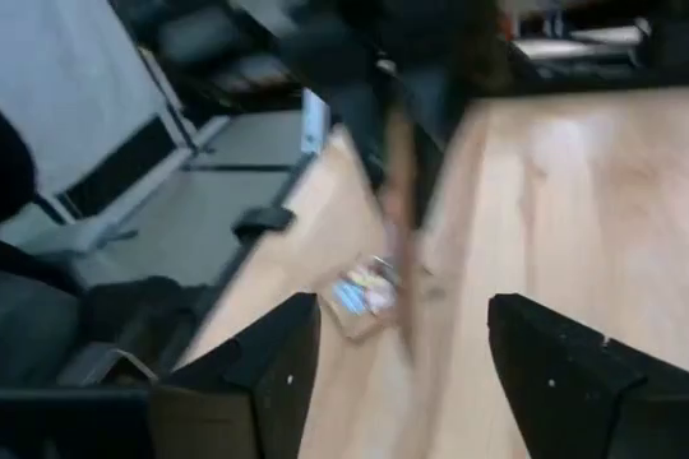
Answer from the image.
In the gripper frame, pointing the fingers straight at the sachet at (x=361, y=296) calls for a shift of 1.3 centimeters left and 9.3 centimeters down.
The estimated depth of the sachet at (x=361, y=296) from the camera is 29.9 centimeters.
